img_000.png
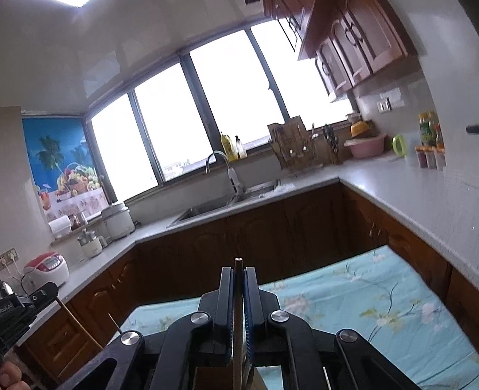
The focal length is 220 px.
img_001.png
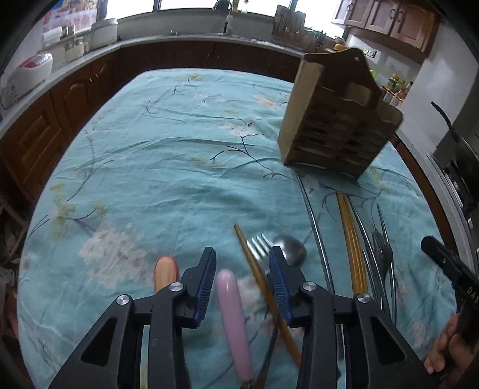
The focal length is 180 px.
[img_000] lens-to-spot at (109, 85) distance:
1.71 m
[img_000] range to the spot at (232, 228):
1.22 m
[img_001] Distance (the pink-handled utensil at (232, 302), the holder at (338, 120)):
0.23 m
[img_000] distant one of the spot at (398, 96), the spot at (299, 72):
The spot at (299, 72)
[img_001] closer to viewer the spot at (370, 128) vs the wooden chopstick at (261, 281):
The wooden chopstick at (261, 281)
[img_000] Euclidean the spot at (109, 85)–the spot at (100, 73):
0.28 m
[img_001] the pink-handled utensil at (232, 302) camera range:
0.14 m
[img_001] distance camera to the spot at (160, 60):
0.99 m
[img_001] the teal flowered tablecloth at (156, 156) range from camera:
0.23 m
